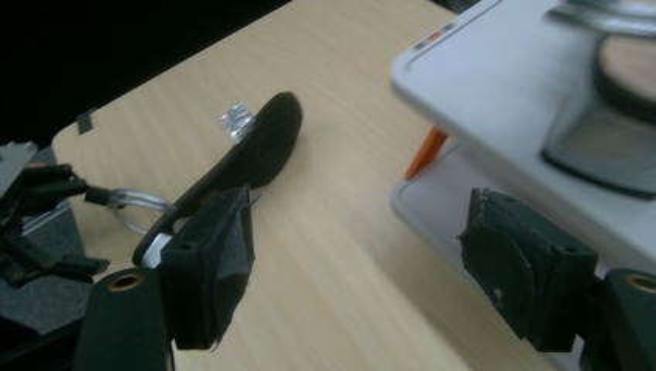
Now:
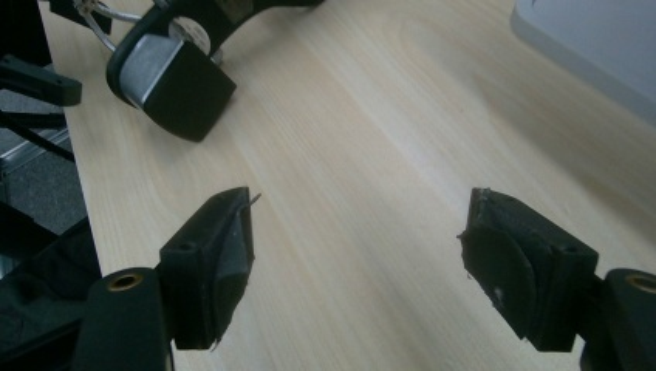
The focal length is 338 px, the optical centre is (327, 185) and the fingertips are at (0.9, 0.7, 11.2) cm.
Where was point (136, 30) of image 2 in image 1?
[153, 230]
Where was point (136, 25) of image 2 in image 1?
[153, 226]
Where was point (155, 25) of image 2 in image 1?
[166, 226]
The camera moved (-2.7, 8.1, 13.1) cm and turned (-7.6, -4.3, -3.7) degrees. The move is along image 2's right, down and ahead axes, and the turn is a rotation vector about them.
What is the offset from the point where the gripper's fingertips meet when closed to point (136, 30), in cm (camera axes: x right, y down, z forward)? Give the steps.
Match in image 1: (153, 230)
Lens distortion: small
Corrected for the turn = (153, 230) rotated by (7.6, 4.3, 3.7) degrees = (184, 174)
Shift in y = 174 − 30 = 144 px
Pixels from centre = 174 − 185 = -11 px
Depth = (focal length × move down − pixels from centre × move ahead) / shift = (338 × 8.1 − (-11) × 13.1) / 144 = (2737.8 − (-144.1)) / 144 = 2881.9 / 144 = 20.0 cm
Right of the camera ≈ -11.4 cm
Down from the camera ≈ -9.3 cm
Offset = (right, down, depth) − fingertips = (-11.4, -9.3, 20.0) − (0.9, 0.7, 11.2) = (-12.3, -10.0, 8.8) cm
Between the fingers? no
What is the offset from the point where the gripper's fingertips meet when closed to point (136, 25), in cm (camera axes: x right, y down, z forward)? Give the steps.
Match in image 1: (153, 226)
Lens distortion: small
Corrected for the turn = (153, 226) rotated by (7.6, 4.3, 3.7) degrees = (184, 170)
Shift in y = 170 − 25 = 145 px
Pixels from centre = 170 − 185 = -15 px
Depth = (focal length × move down − pixels from centre × move ahead) / shift = (338 × 8.1 − (-15) × 13.1) / 145 = (2737.8 − (-196.5)) / 145 = 2934.3 / 145 = 20.2 cm
Right of the camera ≈ -11.5 cm
Down from the camera ≈ -9.7 cm
Offset = (right, down, depth) − fingertips = (-11.5, -9.7, 20.2) − (0.9, 0.7, 11.2) = (-12.4, -10.4, 9.0) cm
Between the fingers? no
